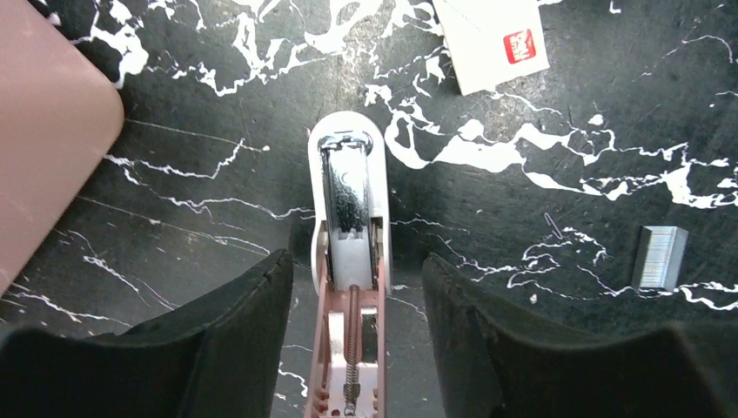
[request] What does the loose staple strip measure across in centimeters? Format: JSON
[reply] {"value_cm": 1.7}
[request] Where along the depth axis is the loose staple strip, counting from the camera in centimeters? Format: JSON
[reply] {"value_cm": 14.3}
